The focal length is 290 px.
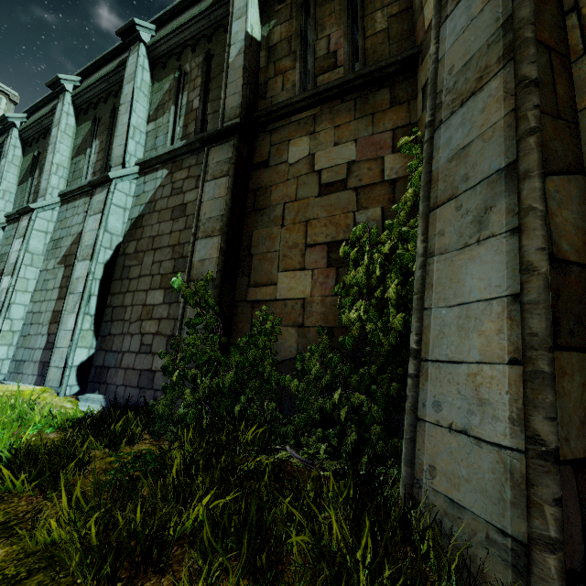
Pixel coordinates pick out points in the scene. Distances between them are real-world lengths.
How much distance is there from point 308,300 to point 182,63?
7579mm

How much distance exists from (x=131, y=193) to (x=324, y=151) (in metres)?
5.13

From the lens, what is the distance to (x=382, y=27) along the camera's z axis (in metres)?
5.11

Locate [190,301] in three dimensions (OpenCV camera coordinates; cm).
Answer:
(-150, 13, 430)

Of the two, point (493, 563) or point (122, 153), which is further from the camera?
point (122, 153)

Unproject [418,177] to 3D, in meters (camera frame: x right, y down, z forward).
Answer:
(1.65, -1.52, 3.85)

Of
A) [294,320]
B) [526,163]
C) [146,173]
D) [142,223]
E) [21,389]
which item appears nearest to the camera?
[526,163]

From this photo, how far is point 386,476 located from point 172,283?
3.54 metres

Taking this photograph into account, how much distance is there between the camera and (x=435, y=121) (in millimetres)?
2605

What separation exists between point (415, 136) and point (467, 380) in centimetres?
387

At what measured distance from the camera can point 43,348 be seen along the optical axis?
7.30 meters

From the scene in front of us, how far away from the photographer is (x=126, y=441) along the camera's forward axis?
3459 millimetres

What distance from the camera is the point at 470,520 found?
5.17 ft

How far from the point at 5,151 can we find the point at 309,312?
14.3 m

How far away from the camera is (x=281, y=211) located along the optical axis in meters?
5.07

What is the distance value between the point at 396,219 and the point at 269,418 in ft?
10.2

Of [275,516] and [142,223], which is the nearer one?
[275,516]

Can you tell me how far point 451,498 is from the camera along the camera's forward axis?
1.70m

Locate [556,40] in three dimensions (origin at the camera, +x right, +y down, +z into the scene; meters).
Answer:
(1.92, -1.84, 2.13)

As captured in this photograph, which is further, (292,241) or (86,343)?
(86,343)

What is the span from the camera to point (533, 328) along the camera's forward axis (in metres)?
1.44

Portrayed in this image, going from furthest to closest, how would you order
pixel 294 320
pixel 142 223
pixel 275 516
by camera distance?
pixel 142 223 > pixel 294 320 > pixel 275 516

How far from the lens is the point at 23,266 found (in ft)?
27.0
